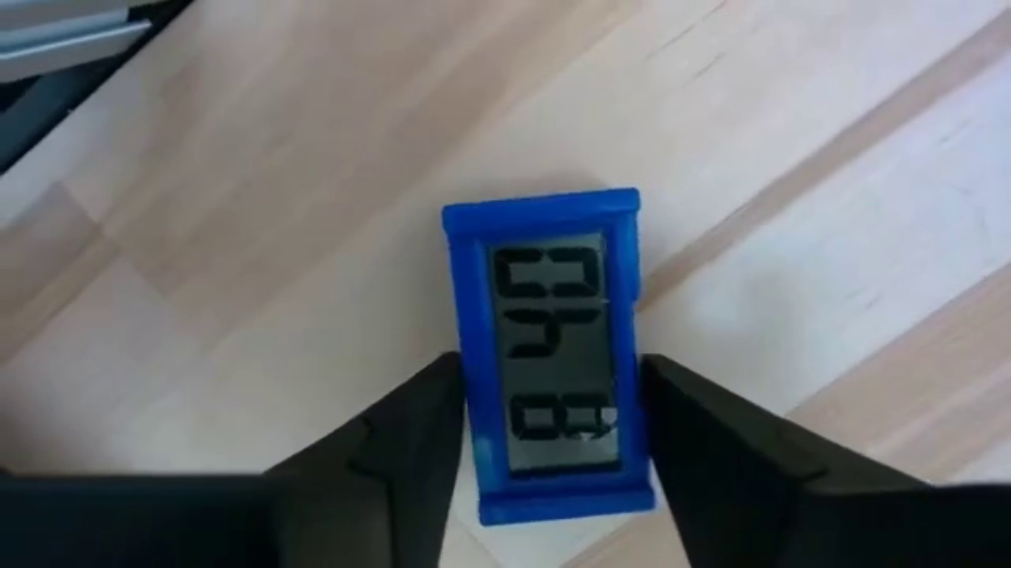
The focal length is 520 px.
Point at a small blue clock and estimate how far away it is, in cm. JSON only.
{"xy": [542, 250], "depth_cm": 9.5}
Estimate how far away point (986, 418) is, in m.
0.113
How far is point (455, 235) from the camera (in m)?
0.094
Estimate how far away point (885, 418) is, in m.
0.114
